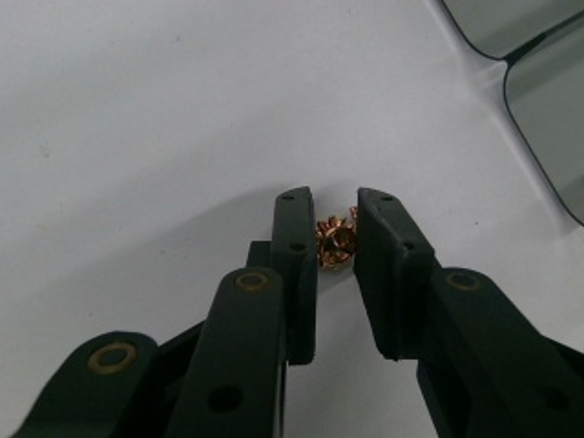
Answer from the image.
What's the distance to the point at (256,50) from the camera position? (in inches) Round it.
About 5 in from the camera.
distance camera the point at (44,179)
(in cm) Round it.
I'd say 11 cm.
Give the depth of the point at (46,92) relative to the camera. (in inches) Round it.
Estimated at 4 in.
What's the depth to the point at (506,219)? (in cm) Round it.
12 cm or so.
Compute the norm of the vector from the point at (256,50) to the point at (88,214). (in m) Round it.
Looks like 0.07 m.
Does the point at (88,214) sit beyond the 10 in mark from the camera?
no
